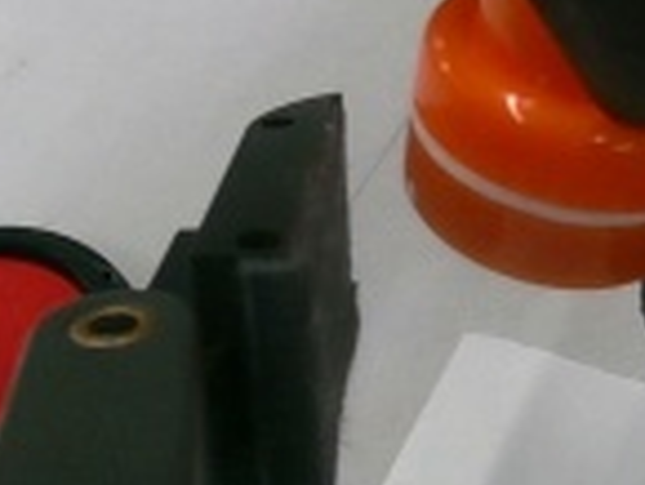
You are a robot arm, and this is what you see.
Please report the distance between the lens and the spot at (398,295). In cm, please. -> Depth: 17.4 centimeters.
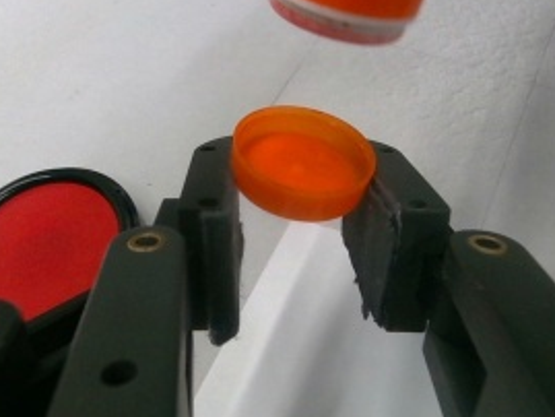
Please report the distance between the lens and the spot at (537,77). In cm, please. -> Depth: 18.7 centimeters.
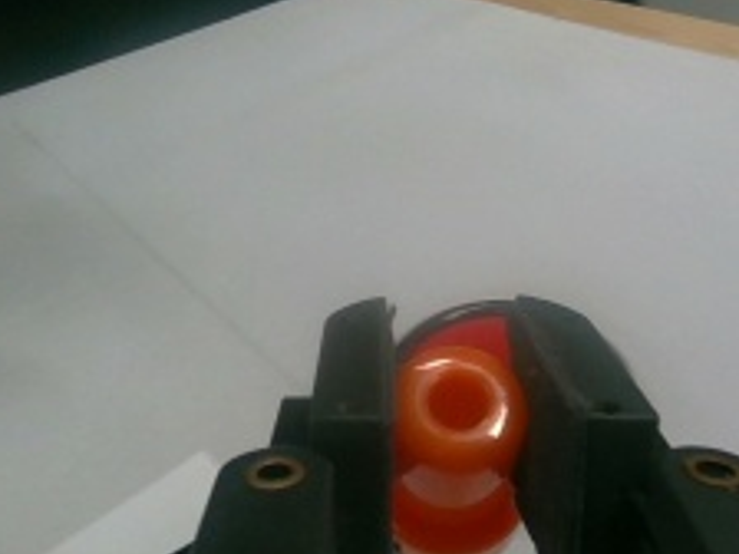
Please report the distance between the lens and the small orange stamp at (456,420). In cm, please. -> Depth: 9.0 centimeters.
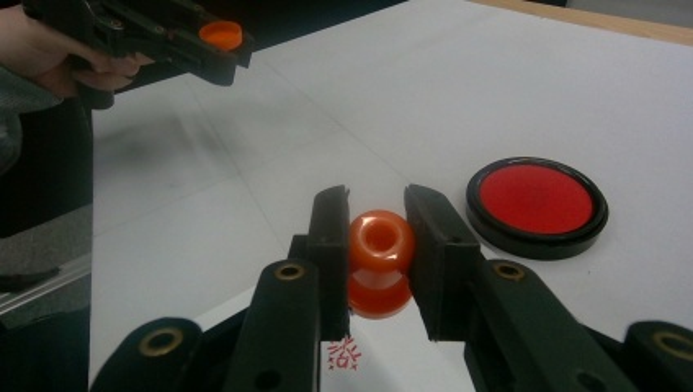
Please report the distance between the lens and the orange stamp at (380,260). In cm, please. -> Depth: 8.0 centimeters.
